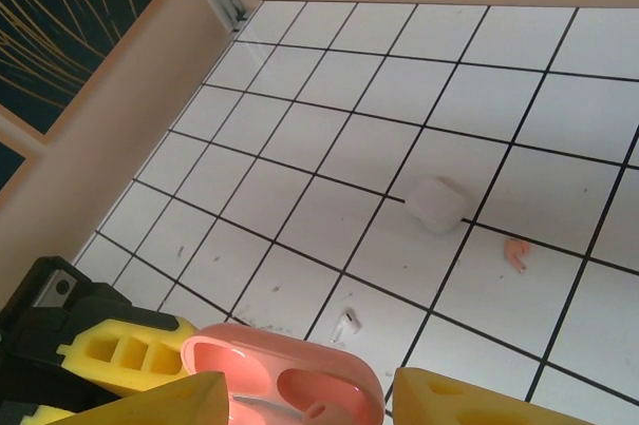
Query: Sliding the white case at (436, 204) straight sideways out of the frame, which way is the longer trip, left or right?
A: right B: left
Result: B
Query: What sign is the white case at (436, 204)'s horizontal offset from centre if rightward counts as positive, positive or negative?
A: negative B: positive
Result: B
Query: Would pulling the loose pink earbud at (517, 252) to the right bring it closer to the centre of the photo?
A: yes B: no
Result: B
